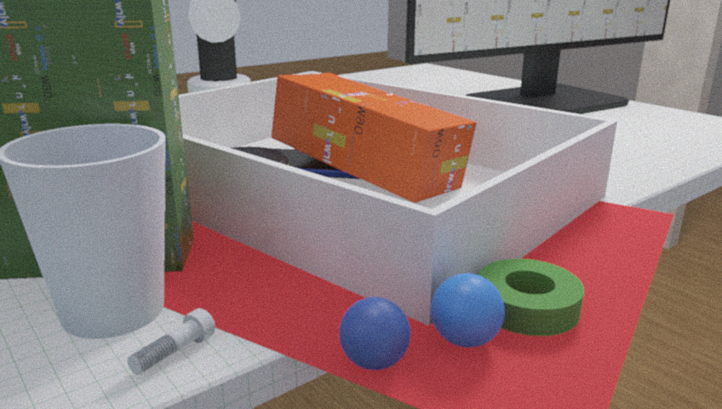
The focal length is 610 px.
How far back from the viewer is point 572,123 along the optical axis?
59.0cm

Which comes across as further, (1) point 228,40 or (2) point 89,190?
(1) point 228,40

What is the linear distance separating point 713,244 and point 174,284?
208.5cm

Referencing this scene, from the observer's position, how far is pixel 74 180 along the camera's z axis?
0.319 m

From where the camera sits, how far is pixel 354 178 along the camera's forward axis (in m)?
0.628

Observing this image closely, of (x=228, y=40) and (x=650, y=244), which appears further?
(x=228, y=40)

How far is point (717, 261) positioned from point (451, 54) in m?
1.531

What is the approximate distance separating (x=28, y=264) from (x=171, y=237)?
0.335 feet

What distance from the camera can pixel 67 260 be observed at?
0.342 meters

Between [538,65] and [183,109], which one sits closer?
[183,109]

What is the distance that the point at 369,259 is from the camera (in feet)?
1.319

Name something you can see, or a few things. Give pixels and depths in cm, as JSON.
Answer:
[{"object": "bolt", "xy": [173, 341], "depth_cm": 34.5}, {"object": "ball", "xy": [375, 333], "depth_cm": 32.1}, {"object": "box", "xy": [373, 134], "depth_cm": 56.5}, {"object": "cup", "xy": [94, 221], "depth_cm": 33.3}]

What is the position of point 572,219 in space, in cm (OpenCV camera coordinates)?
(18.7, 1.3, 54.0)

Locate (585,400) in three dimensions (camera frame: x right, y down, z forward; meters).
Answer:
(0.117, 0.102, 0.320)

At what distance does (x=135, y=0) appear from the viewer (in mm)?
377

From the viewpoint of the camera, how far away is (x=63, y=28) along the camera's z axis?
0.379 m

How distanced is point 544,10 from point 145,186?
745 millimetres

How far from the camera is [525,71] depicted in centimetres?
97.1
